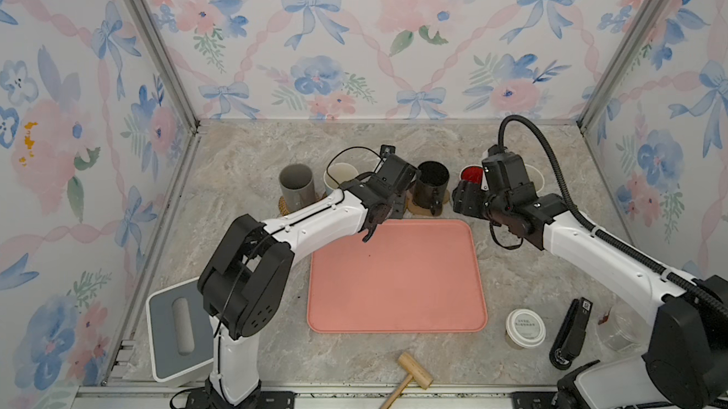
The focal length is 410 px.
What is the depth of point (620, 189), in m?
1.11
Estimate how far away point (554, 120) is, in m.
1.26
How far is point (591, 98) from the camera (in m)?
1.19
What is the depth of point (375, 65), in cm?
111.6
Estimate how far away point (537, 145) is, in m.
1.18
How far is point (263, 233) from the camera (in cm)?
52.4
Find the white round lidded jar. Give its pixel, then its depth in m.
(525, 328), 0.792 m
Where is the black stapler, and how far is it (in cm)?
(568, 345), 79.5 cm
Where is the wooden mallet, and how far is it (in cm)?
(419, 377), 78.0 cm
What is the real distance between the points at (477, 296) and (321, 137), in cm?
60.6
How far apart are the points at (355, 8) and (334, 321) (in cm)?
71.9
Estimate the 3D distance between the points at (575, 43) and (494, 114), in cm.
29.4
